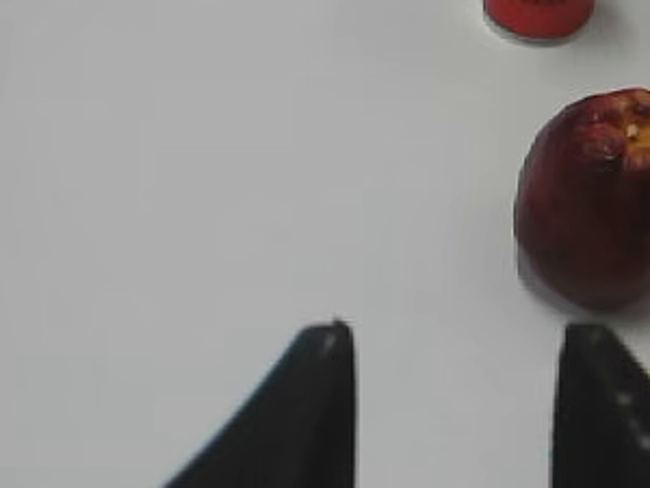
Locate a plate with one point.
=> I can't see the plate here.
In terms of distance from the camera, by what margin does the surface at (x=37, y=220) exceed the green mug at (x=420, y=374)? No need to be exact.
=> I don't see a green mug.
